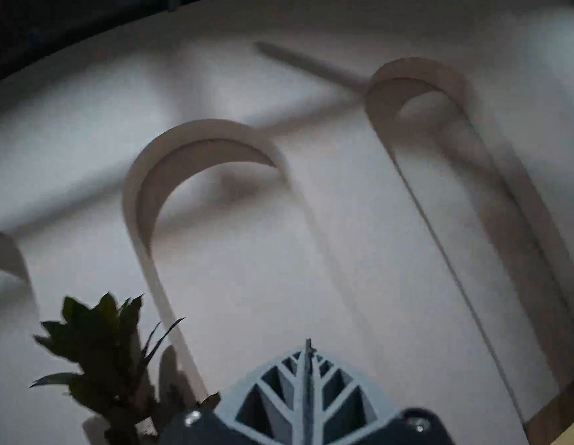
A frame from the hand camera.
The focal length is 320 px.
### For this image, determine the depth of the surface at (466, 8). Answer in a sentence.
The surface at (466, 8) is at a depth of 2.11m.

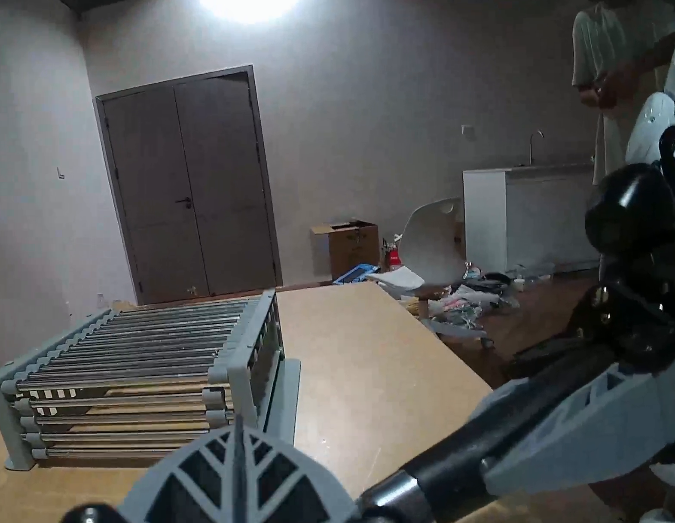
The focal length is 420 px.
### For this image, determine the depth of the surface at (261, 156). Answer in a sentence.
The surface at (261, 156) is at a depth of 4.08m.

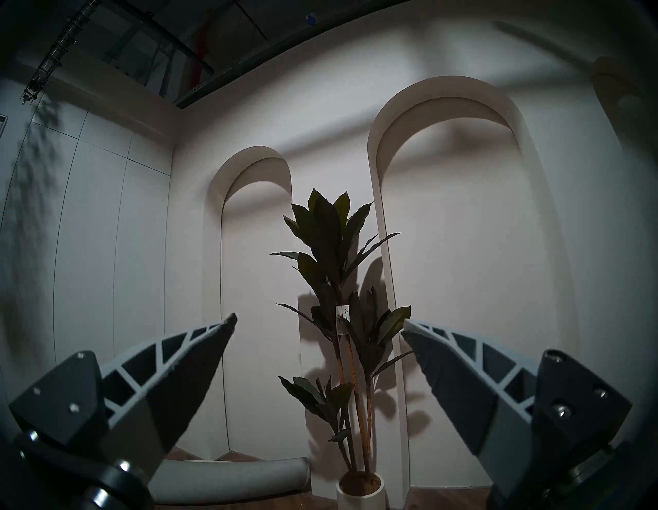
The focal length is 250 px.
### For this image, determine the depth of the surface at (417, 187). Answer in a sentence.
The surface at (417, 187) is at a depth of 1.39m.

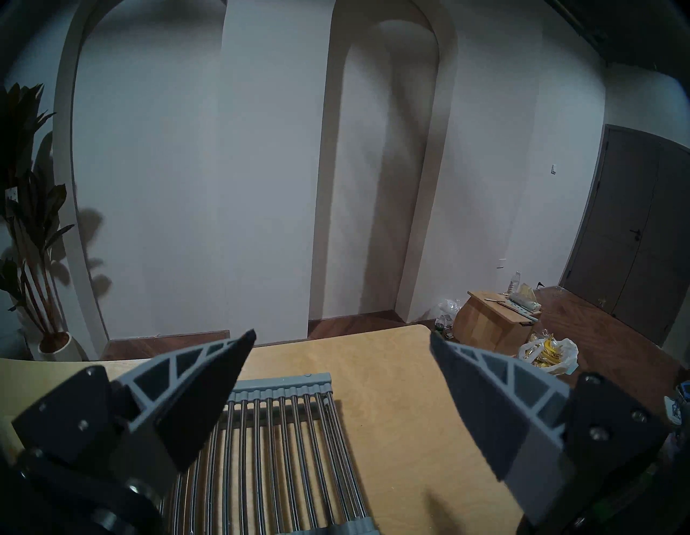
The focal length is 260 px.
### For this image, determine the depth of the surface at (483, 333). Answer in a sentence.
The surface at (483, 333) is at a depth of 1.64m.

